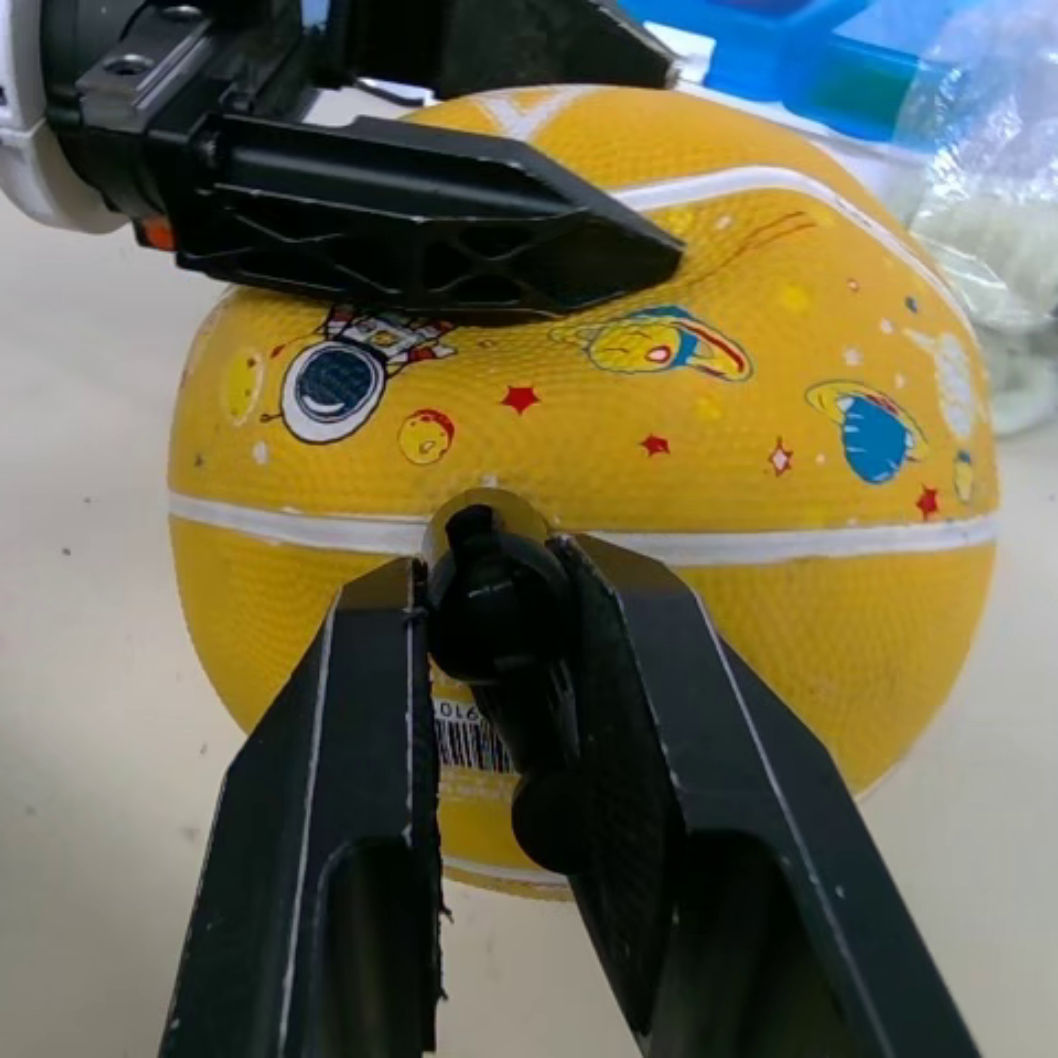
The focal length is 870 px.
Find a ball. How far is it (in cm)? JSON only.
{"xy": [759, 505], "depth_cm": 11.9}
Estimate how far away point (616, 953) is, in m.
0.072
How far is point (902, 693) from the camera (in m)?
0.128
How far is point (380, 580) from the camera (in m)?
0.093
